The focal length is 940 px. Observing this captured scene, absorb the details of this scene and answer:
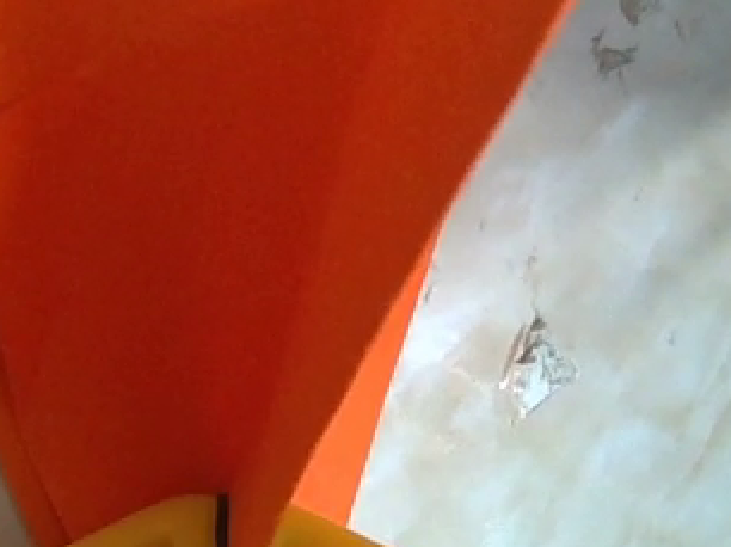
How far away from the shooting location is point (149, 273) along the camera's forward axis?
3.17 inches

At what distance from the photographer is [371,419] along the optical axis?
114mm

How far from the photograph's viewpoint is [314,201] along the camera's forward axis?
0.082m

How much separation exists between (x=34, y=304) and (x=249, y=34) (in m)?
0.029

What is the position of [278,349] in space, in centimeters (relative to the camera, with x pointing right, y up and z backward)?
(-0.8, -0.7, -8.4)

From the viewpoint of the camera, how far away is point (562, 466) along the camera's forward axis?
0.149 meters

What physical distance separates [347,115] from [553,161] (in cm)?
6.1

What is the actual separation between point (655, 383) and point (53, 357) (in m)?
0.117

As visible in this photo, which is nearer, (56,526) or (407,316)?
(56,526)

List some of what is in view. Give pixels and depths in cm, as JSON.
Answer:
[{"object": "small pale scrap", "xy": [536, 364], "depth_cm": 13.9}]

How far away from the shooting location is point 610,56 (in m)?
0.141

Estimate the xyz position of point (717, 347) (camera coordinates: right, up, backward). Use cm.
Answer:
(6.4, -1.3, -18.4)

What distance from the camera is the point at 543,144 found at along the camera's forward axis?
13.2cm

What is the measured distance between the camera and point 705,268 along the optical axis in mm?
176

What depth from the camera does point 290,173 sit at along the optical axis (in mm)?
81

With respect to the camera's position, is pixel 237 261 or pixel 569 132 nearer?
pixel 237 261

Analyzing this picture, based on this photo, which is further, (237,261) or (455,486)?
(455,486)
